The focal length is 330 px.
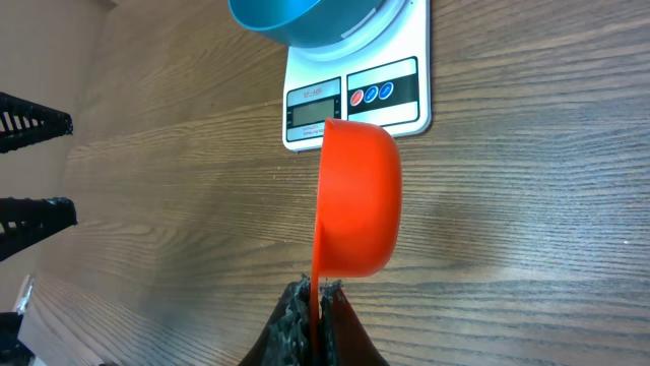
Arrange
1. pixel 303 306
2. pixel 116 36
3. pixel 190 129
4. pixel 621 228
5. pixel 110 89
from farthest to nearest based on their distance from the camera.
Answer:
1. pixel 116 36
2. pixel 110 89
3. pixel 190 129
4. pixel 621 228
5. pixel 303 306

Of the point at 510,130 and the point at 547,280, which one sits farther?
the point at 510,130

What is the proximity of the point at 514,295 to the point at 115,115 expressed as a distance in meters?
0.74

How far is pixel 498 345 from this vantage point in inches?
8.36

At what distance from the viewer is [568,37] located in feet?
0.75

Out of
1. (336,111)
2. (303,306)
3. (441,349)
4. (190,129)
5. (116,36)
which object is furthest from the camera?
(116,36)

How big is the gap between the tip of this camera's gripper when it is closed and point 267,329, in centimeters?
3.0

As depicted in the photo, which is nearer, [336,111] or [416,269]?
[416,269]

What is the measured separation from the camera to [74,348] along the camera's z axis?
1.786 ft

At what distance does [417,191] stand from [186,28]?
1.687 ft

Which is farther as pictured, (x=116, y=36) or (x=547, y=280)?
(x=116, y=36)

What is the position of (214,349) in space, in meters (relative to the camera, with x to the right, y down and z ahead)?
(-0.117, 0.183, 0.358)

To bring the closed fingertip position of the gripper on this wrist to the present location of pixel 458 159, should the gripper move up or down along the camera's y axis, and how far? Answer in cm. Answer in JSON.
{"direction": "up", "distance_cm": 5.2}

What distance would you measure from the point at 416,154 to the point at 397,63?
0.258 feet

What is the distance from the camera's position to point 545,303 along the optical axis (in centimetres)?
20.3

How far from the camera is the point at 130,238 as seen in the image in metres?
0.52

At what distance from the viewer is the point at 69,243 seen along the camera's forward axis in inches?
25.92

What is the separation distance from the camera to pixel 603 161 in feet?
0.66

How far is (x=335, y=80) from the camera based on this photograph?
1.030ft

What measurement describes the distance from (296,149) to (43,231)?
21.3 cm

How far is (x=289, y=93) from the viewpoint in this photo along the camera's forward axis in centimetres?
34.8

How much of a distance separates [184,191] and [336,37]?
305mm

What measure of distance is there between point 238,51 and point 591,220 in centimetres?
43.7

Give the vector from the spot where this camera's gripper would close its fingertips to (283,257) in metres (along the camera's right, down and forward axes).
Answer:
(-0.038, 0.042, 0.236)

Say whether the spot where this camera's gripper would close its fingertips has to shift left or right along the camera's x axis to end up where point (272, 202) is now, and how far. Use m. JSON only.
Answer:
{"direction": "left", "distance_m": 0.053}

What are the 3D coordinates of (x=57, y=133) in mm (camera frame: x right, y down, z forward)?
(-200, -36, 247)

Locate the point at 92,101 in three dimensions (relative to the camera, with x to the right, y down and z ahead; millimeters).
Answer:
(-539, -189, 769)
